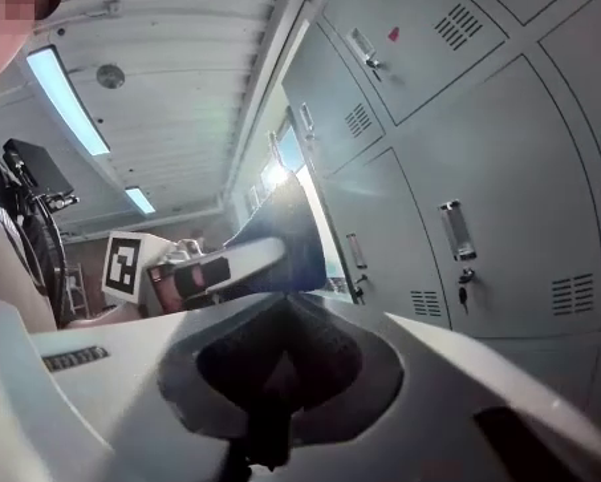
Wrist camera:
What depth would a depth sensor at the camera report for pixel (200, 303), in millimetres? A rough figure will do. Digits only.
172
What's the 3D distance pixel (223, 173) to pixel (200, 303), in millimetres? A rough figure will do. Digits only.
3633
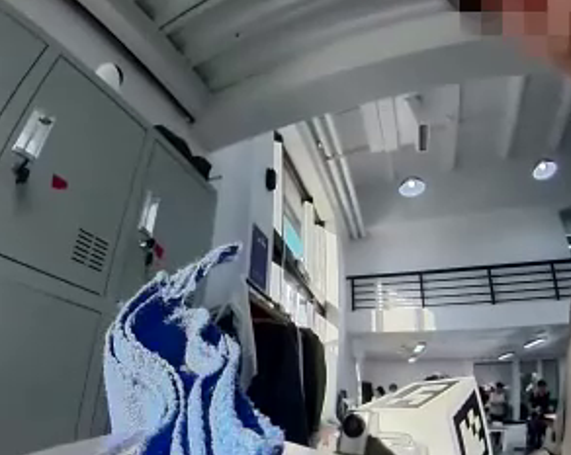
What depth would a depth sensor at the camera report for the cloth near (186, 438), in millimetres? A rough figure will do. Digits only.
73
What's the 3D distance pixel (71, 395) to the cloth near (186, 438), in millimetres? A rough figure will do. Digits only.
455
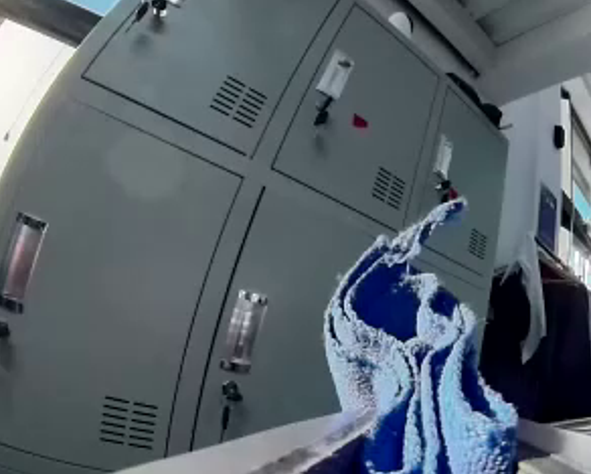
What depth would a depth sensor at the camera report for the lockers near (152, 278), in millimetres? A rough figure will do. Digits only.
392
What's the 3D distance the cloth near (421, 448) to the lockers near (152, 278), in millimetres? A rough figure will do. Digits only.
383
